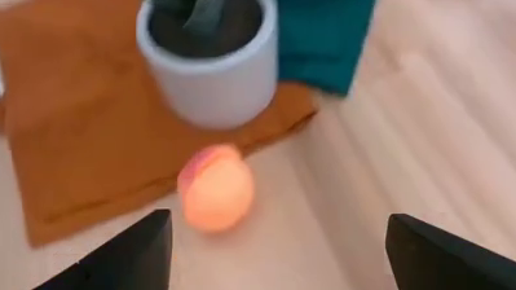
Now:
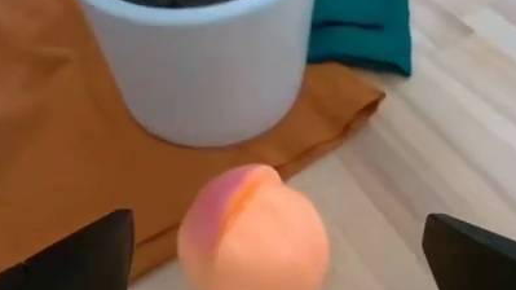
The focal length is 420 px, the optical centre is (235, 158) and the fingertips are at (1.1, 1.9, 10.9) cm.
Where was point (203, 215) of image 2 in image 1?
[190, 169]
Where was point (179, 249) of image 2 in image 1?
[177, 186]
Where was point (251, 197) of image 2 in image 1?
[213, 164]
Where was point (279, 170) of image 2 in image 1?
[244, 147]
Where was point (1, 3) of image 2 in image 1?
[97, 23]
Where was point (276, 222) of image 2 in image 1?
[222, 177]
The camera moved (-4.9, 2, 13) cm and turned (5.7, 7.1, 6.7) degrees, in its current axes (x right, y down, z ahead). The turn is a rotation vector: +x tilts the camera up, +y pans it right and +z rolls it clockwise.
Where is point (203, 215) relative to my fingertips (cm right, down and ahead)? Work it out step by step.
In image 1: (190, 169)
Lens distortion: small
Without the rotation = (190, 169) rotated by (-5.7, -7.1, -6.7) degrees = (140, 220)
Parallax in x = 140 - 203 = -63 px
Pixels from centre = 140 - 235 = -95 px
Depth = (focal length * move right - pixels from centre * move ahead) / parallax = (420 * (-4.9) - (-95) * 13) / (-63) = (-2058 - (-1235)) / (-63) = -823 / (-63) = 13.1 cm
Right of the camera = (x - centre x) * depth / focal length = (203 - 235) * 13.1 / 420 = -1.0 cm
Down from the camera = (y - centre y) * depth / focal length = (215 - 158) * 13.1 / 420 = 1.8 cm
From the fingertips = (right, down, depth) - fingertips = (-1.0, 1.8, 13.1) - (1.1, 1.9, 10.9) = (-2.1, -0.1, 2.2) cm
Between the fingers? no
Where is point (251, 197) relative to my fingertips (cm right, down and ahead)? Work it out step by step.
In image 1: (213, 164)
Lens distortion: small
Without the rotation = (213, 164) rotated by (-5.7, -7.1, -6.7) degrees = (163, 212)
Parallax in x = 163 - 251 = -88 px
Pixels from centre = 163 - 235 = -72 px
Depth = (focal length * move right - pixels from centre * move ahead) / parallax = (420 * (-4.9) - (-72) * 13) / (-88) = (-2058 - (-936)) / (-88) = -1122 / (-88) = 12.8 cm
Right of the camera = (x - centre x) * depth / focal length = (251 - 235) * 12.8 / 420 = 0.5 cm
Down from the camera = (y - centre y) * depth / focal length = (197 - 158) * 12.8 / 420 = 1.2 cm
From the fingertips = (right, down, depth) - fingertips = (0.5, 1.2, 12.8) - (1.1, 1.9, 10.9) = (-0.6, -0.7, 1.9) cm
Between the fingers? no
